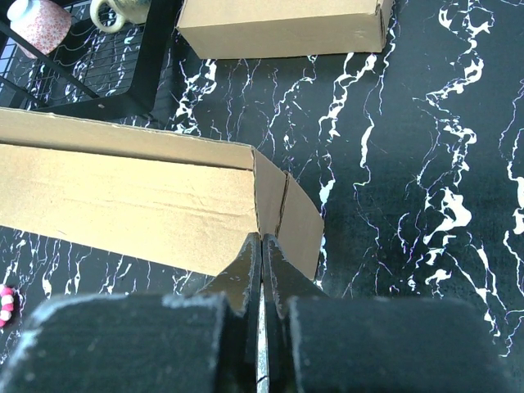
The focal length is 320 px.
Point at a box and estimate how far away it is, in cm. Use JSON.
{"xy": [221, 29], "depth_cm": 39.9}
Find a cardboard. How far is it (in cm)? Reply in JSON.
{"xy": [168, 198], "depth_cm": 21.0}
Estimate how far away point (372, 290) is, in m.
0.31
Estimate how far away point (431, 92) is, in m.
0.34
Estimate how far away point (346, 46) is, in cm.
37.4
